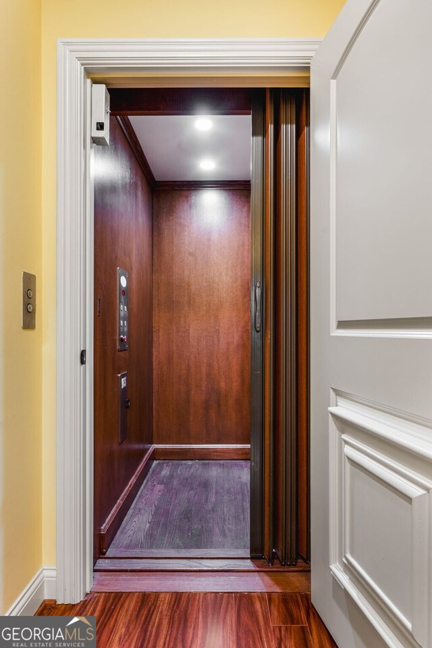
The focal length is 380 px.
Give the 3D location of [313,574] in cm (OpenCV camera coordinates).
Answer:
(34, 88, 135)

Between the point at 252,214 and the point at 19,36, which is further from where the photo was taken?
the point at 252,214

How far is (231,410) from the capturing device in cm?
332

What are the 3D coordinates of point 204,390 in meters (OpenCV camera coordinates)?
(-0.10, 0.58, 3.33)

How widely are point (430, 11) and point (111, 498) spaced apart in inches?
83.3

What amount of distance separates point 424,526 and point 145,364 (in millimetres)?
2412

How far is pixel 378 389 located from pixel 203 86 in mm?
1294

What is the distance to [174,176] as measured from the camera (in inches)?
127

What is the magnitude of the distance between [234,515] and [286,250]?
1.51 metres

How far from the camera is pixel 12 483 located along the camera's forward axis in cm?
120

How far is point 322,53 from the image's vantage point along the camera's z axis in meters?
1.27

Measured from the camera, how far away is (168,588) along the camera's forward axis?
1.46m

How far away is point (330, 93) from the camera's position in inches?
47.4

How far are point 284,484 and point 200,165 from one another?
7.97ft

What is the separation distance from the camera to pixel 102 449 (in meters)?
1.80

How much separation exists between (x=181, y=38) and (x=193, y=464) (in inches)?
111

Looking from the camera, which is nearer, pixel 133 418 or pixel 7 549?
pixel 7 549

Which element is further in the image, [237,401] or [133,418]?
[237,401]

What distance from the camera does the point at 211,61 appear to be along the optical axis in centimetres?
140

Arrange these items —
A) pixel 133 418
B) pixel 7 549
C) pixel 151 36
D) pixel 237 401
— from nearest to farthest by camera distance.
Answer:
pixel 7 549, pixel 151 36, pixel 133 418, pixel 237 401

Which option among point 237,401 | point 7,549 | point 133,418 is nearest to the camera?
point 7,549

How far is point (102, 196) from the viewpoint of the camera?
1.80 m

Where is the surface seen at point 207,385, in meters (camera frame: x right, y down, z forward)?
(-0.07, 0.54, 3.33)
